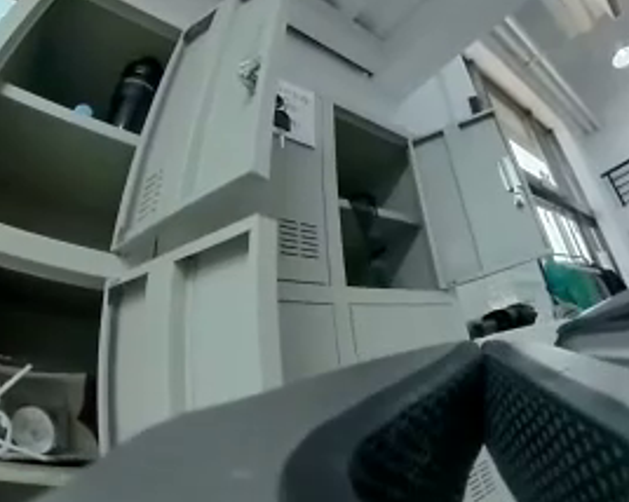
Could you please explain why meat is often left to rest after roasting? Resting lets the juices settle back through the meat, so less is lost when it is carved.
Give me the range from the camera to the open door @ (217,120). Reply in plain English. From the viewpoint of this photo, the open door @ (217,120) is 0.43 m away.
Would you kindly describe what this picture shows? A gripper's dark jaws are in front of pale grey metal cabinets with several doors open, in a room with a window on the right.
What's the z-distance of the surface at (564,137) from the camera? Reply in plain English. The camera depth at the surface at (564,137) is 4.60 m.
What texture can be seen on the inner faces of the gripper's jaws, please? A raised grid of small bumps
From this vantage point, how far off is the surface at (552,64)? Reply in plain English. The surface at (552,64) sits 4.05 m from the camera.
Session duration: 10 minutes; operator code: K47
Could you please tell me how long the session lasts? The session lasts 10 minutes.
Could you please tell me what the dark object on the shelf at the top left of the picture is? It is a dark, rounded, bottle-like object standing upright on the shelf.
